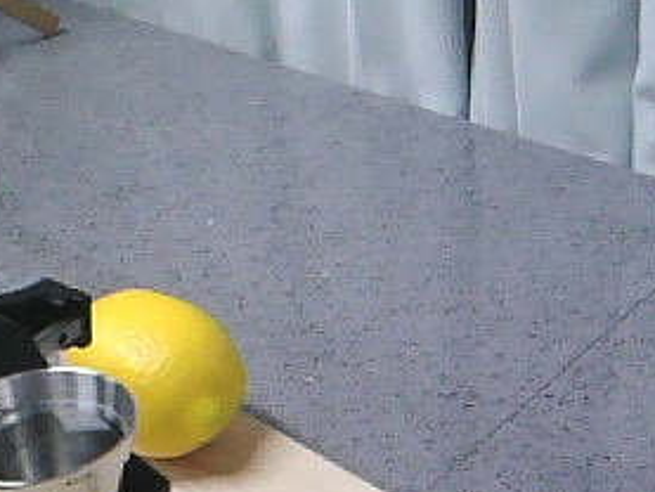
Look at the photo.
Pixel x=422, y=303 is at a depth of 60.4 cm.
Behind pixel x=287, y=386, at a greater camera distance, sits pixel x=308, y=112, by 26.6 cm.
Pixel x=166, y=337 sits 45.9 cm from the camera.
